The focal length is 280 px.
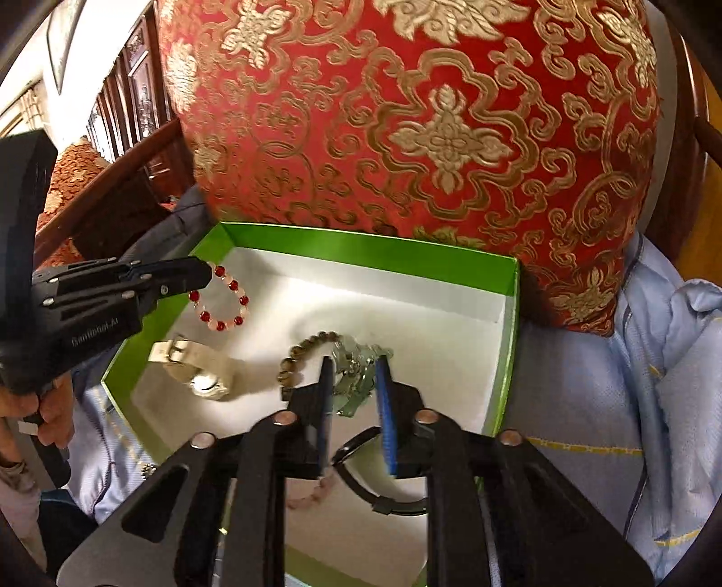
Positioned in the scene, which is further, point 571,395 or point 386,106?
point 571,395

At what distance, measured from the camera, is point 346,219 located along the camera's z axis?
0.192 meters

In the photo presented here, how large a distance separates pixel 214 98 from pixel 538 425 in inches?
13.25

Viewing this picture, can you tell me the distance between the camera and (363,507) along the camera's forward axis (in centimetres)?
13.6

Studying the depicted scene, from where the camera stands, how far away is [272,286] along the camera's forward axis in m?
0.277

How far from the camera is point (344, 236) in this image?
0.651ft

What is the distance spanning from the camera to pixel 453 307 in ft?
0.648

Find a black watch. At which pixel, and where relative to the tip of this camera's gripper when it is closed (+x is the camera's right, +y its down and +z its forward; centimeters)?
[384,492], offset (1.5, 8.7, 1.0)

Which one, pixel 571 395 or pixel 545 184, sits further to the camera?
pixel 571 395

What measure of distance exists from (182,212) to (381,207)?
31.5 cm

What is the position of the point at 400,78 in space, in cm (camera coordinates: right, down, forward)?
(2.0, -10.3, 10.2)

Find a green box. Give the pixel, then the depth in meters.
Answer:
(370, 252), 0.200 meters

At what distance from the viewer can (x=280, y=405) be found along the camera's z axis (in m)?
0.195

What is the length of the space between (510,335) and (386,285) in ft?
0.371

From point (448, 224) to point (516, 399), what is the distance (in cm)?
12.9

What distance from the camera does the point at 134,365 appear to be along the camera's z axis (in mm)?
185

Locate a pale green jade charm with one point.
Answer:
[359, 377]

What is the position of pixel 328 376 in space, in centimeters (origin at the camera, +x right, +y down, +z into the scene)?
(-1.1, 3.2, 10.3)

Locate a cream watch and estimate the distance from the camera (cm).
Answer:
(199,366), 17.4 cm

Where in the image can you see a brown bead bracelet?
(300, 352)

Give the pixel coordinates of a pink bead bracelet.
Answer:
(312, 495)

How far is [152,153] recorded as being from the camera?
0.246 m

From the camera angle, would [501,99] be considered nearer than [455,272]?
Yes
